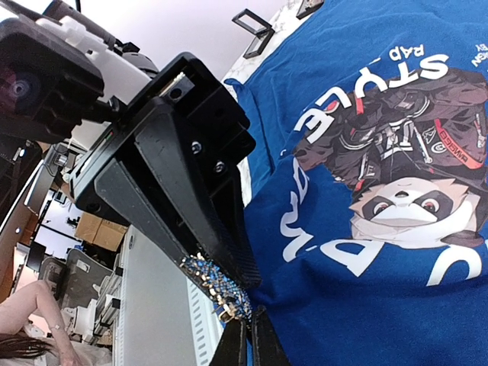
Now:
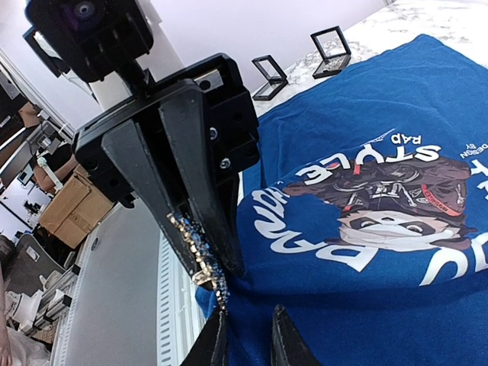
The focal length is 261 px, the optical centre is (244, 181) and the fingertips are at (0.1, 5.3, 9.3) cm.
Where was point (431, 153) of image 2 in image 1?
[438, 67]
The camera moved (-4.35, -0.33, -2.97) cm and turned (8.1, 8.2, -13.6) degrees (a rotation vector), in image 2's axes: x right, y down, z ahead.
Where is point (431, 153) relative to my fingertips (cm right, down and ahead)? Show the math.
Same point in image 1: (438, 67)
Lens distortion: too large to triangulate
Depth by eye ≈ 20.3 cm
Right of the camera ≈ 17.7 cm
Down from the camera ≈ -2.7 cm
From the fingertips = (right, down, depth) - fingertips = (17.7, -2.7, 20.3) - (0.1, 5.3, 9.3) = (17.6, -8.0, 11.0) cm
Between the fingers? no
